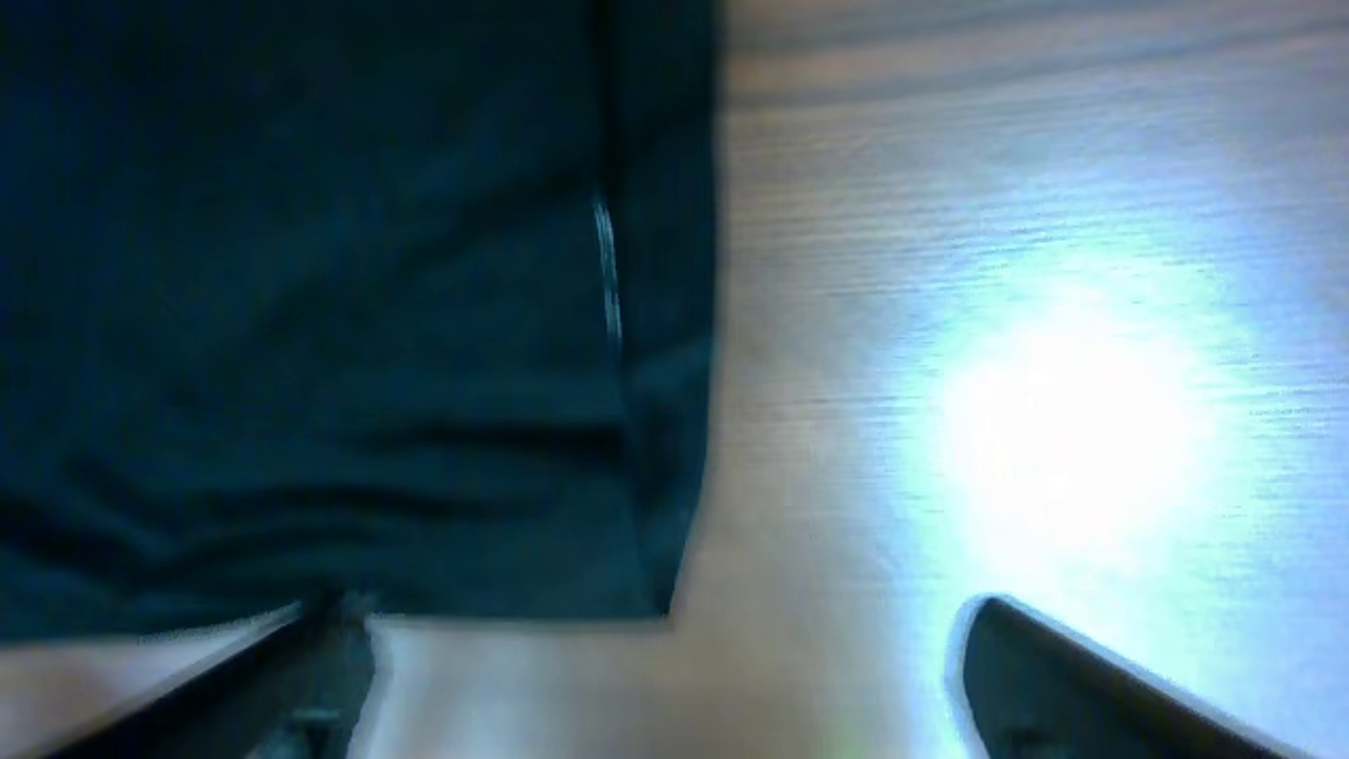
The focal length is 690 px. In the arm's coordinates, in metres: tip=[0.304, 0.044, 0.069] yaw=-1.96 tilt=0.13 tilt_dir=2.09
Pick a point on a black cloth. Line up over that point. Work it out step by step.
Black cloth: pixel (353, 367)
Going straight down, the gripper lands at: (697, 352)
Offset right in the picture ≈ -0.090 m
Offset up in the picture ≈ -0.011 m
Picture right, in the arm's axes = (cos(yaw), sin(yaw)) = (cos(-1.96), sin(-1.96)) = (-0.379, -0.925)
Picture up, in the arm's axes = (-sin(yaw), cos(yaw)) = (0.925, -0.379)
Move = offset right * picture right + offset up * picture up = -0.090 * (-0.379, -0.925) + (-0.011) * (0.925, -0.379) = (0.024, 0.087) m
Target = tip + move = (0.304, 0.044) + (0.024, 0.087) = (0.328, 0.131) m
Distance to move = sqrt(0.024^2 + 0.087^2) = 0.090 m
Lined up before moving (within 0.02 m)? 0.090 >= 0.02, so no
